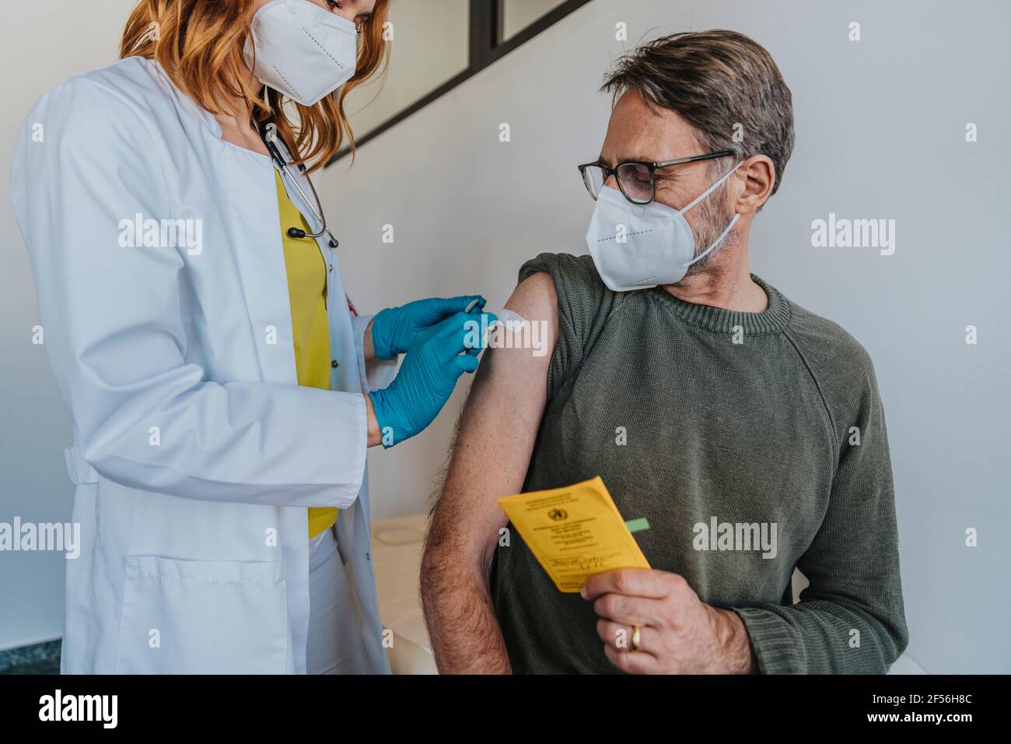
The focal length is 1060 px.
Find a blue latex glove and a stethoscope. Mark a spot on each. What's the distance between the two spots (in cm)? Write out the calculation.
Blue latex glove: at (428, 374), depth ≈ 101.7 cm
Stethoscope: at (294, 182), depth ≈ 110.6 cm
Offset across the image ≈ 24.8 cm
Depth offset = 110.6 − 101.7 = 8.9 cm
Straight-line distance = √(offset across the image² + depth offset²) = √(24.8² + 8.9²) = 26.3 cm
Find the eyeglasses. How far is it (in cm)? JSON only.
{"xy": [634, 176], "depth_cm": 102.5}
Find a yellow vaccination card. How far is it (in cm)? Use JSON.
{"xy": [573, 531], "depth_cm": 83.7}
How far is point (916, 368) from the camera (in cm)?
101.9
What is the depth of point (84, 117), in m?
0.881
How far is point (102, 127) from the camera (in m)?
0.886
